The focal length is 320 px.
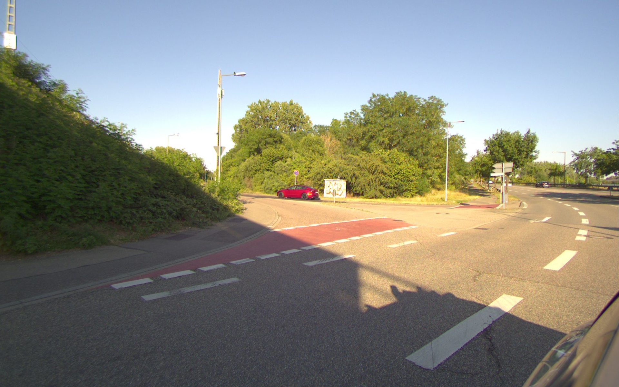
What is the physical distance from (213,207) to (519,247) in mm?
10428

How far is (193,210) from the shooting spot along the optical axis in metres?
10.8

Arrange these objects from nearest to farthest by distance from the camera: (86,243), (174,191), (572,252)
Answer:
(86,243) < (572,252) < (174,191)

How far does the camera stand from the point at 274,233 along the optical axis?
1009cm

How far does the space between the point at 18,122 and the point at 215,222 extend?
6177 millimetres

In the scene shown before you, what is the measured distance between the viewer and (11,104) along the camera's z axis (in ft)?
31.2

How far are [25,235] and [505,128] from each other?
43170mm

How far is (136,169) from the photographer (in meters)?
9.98

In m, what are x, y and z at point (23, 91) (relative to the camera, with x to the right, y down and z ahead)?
(-9.02, -3.01, 10.24)

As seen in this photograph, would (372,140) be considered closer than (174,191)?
No

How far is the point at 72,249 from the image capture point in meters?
6.74

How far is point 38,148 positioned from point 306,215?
402 inches

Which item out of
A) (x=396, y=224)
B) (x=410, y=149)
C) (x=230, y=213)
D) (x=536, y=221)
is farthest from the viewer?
(x=410, y=149)

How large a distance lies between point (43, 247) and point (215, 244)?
3466mm

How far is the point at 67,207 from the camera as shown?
24.2 feet

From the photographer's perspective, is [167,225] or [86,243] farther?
[167,225]

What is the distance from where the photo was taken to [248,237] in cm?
936

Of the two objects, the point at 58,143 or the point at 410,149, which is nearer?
the point at 58,143

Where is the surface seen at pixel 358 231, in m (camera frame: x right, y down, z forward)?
(1.79, 1.35, 10.88)

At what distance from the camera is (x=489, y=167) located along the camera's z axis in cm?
4638

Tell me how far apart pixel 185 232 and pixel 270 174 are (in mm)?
34481

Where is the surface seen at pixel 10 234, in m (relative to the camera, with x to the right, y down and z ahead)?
(-5.78, 0.85, 6.28)

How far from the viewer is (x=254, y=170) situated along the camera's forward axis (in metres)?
45.8
